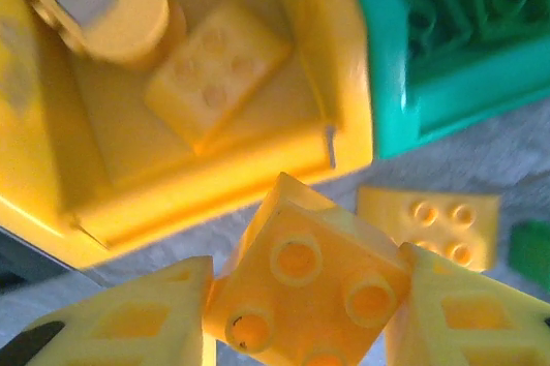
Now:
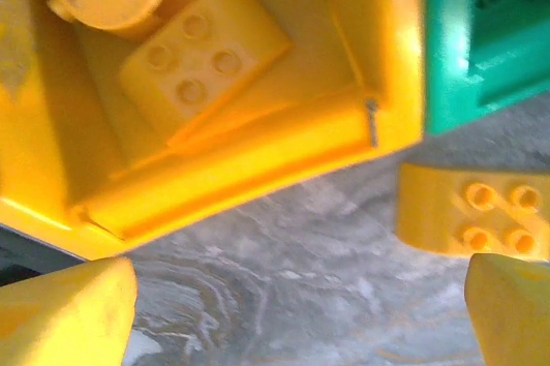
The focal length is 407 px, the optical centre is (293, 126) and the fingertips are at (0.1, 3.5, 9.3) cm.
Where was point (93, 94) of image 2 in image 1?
[85, 117]
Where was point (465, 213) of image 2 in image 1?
[412, 228]
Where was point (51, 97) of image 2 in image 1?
[49, 120]
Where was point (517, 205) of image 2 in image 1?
[456, 222]
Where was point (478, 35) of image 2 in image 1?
[413, 78]
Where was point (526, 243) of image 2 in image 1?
[463, 255]
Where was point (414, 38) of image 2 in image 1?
[362, 80]
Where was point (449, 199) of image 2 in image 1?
[397, 215]
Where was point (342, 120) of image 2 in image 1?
[307, 144]
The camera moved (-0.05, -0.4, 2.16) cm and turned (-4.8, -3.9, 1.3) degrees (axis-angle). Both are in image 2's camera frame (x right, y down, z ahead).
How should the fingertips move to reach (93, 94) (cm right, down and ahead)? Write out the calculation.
Match in image 1: (85, 117)
Lens distortion: small
Without the rotation = (85, 117) rotated by (4.8, 3.9, -1.3) degrees = (117, 88)
Parallax in x = 117 - 93 = 24 px
Pixels from centre = 117 - 293 = -176 px
Depth = (focal length * move right - pixels from centre * move ahead) / parallax = (407 * (-0.05) - (-176) * 2.16) / 24 = (-20.35 - (-380.16)) / 24 = 359.81 / 24 = 15.0 cm
Right of the camera = (x - centre x) * depth / focal length = (93 - 293) * 15.0 / 407 = -7.4 cm
Down from the camera = (y - centre y) * depth / focal length = (94 - 126) * 15.0 / 407 = -1.2 cm
Offset = (right, down, depth) - fingertips = (-7.4, -1.2, 15.0) - (0.1, 3.5, 9.3) = (-7.5, -4.7, 5.7) cm
Would the fingertips close on that exact spot? no
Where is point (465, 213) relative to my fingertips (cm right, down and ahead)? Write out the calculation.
Match in image 1: (412, 228)
Lens distortion: small
Without the rotation = (412, 228) rotated by (4.8, 3.9, -1.3) degrees = (442, 191)
Parallax in x = 442 - 465 = -23 px
Pixels from centre = 442 - 293 = 149 px
Depth = (focal length * move right - pixels from centre * move ahead) / parallax = (407 * (-0.05) - 149 * 2.16) / (-23) = (-20.35 - 321.84) / (-23) = -342.19 / (-23) = 14.9 cm
Right of the camera = (x - centre x) * depth / focal length = (465 - 293) * 14.9 / 407 = 6.3 cm
Down from the camera = (y - centre y) * depth / focal length = (213 - 126) * 14.9 / 407 = 3.2 cm
Offset = (right, down, depth) - fingertips = (6.3, 3.2, 14.9) - (0.1, 3.5, 9.3) = (6.2, -0.3, 5.6) cm
Would the fingertips close on that exact spot? no
